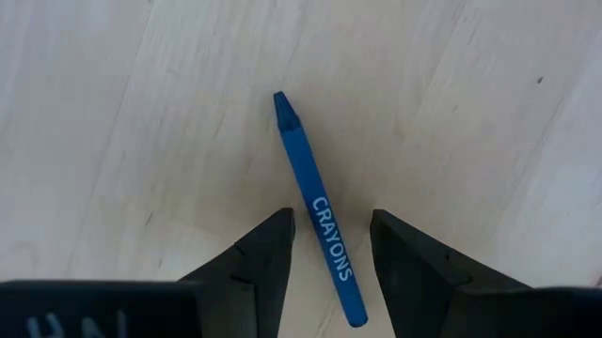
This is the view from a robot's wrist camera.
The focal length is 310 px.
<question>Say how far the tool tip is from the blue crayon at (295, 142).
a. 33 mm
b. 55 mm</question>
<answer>a.</answer>
